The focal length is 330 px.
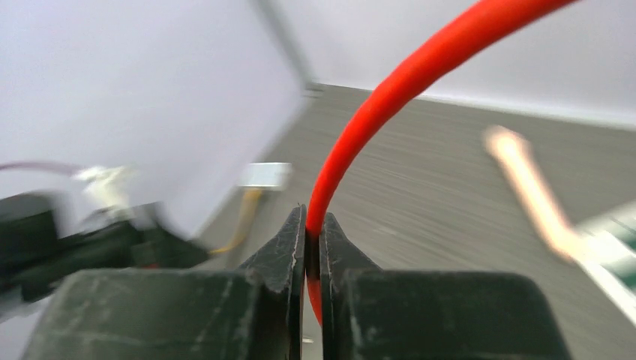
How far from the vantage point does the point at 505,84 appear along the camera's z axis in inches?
23.85

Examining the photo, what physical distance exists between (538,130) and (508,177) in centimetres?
10.8

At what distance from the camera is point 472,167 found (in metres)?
0.571

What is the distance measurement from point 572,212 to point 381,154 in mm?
334

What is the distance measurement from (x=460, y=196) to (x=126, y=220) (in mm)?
504

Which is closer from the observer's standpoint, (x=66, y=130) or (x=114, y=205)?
(x=114, y=205)

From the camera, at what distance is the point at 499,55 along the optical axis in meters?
0.564

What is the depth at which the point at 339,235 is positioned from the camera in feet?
0.357

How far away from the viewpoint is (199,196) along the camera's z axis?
0.848 meters

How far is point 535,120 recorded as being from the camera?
0.571 meters

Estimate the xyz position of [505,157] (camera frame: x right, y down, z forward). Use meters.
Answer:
(0.300, -0.039, 0.520)

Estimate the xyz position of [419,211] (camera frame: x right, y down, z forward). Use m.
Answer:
(0.174, 0.054, 0.567)

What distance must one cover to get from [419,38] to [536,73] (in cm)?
21.6

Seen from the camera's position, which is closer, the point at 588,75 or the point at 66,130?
the point at 588,75

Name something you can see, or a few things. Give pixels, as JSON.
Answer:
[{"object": "red cable", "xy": [374, 105]}]

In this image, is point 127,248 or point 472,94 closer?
point 127,248

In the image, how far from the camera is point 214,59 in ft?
2.559

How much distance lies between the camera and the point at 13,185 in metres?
0.577
